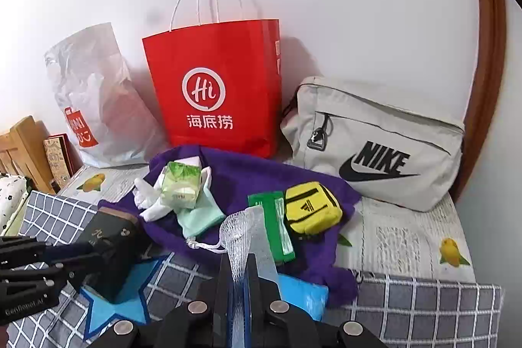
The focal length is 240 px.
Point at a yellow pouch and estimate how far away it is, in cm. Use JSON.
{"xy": [312, 209], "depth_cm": 32.4}
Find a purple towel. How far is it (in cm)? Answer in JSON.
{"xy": [240, 175], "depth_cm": 43.5}
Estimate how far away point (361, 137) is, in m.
0.327
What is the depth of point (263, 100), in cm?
36.5
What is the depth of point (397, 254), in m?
0.288
